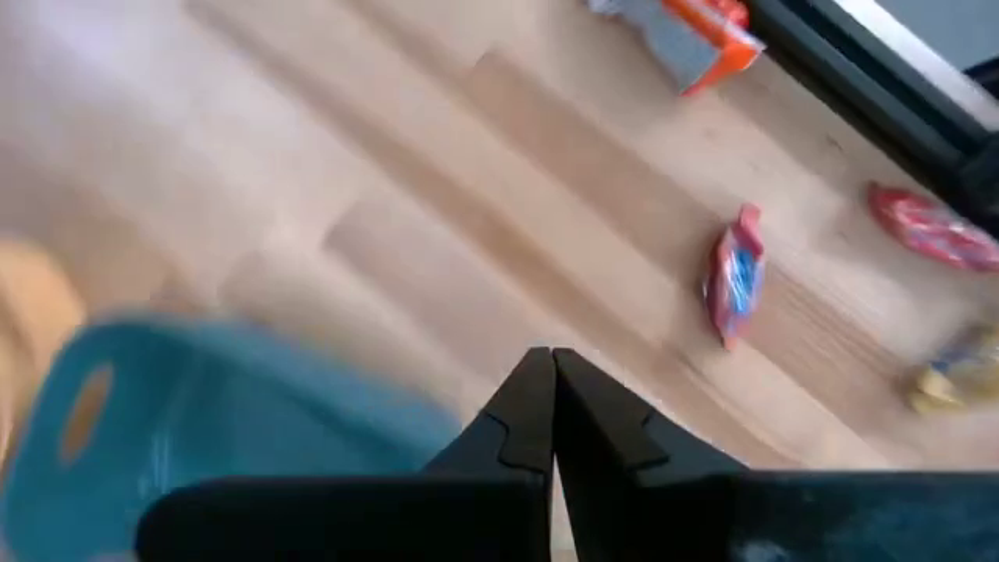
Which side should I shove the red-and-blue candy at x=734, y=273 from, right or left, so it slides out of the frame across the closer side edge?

left

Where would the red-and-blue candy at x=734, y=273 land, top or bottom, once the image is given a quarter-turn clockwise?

bottom

